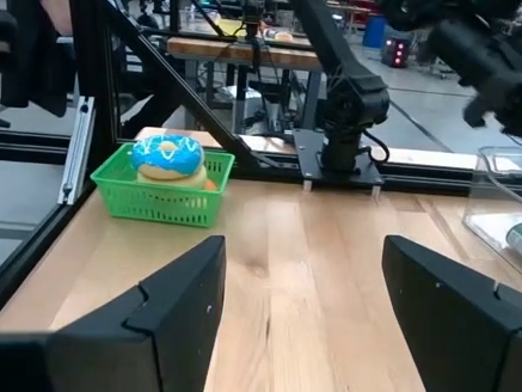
Which direction and how far sideways to align the fingertips with the basket @ (143, 201)? Answer: Approximately 15.8 centimetres left.
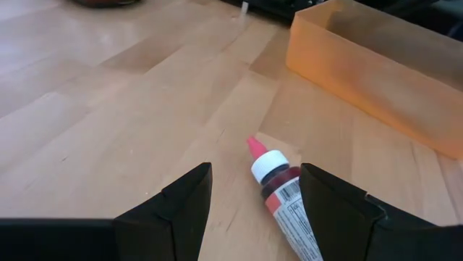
Which direction and how far sideways to align the fingertips with the bottle? Answer: Approximately 2.0 centimetres right.
